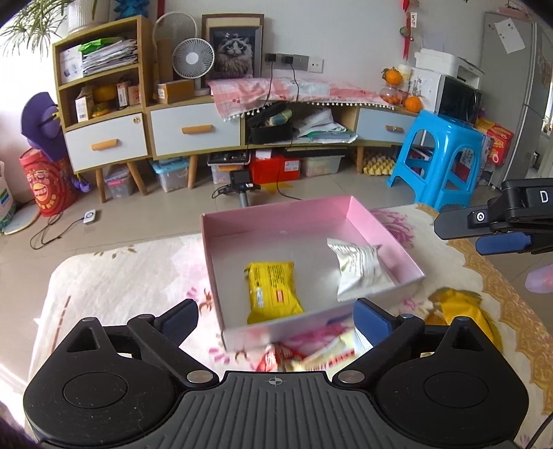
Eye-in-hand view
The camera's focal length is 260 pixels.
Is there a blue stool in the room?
Yes, there is.
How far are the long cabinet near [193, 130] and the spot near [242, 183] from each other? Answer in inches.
11.7 inches
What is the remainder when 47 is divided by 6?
The remainder is 5.
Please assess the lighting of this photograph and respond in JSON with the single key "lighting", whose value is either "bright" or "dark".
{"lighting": "bright"}
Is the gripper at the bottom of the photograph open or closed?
The gripper is open.
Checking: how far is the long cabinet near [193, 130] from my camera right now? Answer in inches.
36.1 inches
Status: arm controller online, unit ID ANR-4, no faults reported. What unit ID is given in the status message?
The unit ID given is ANR-4.
